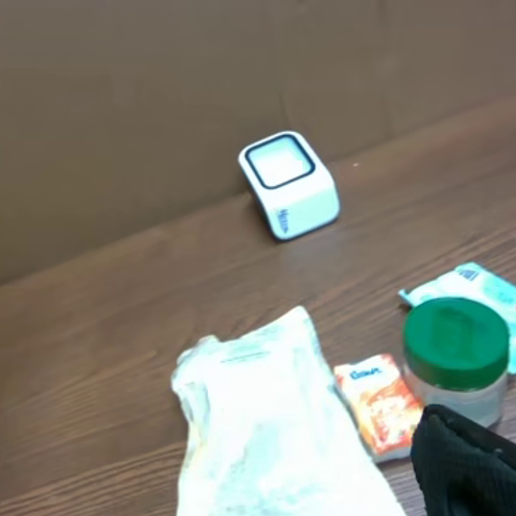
(1) If grasping right here misses the orange packet @ x=386, y=407, should the retry be further to the left or right in the camera view?
Solution: right
(2) Should someone behind the camera, looking the same way, grab the orange packet @ x=386, y=407 with their left or right hand if they want to reach across their body?
Solution: left
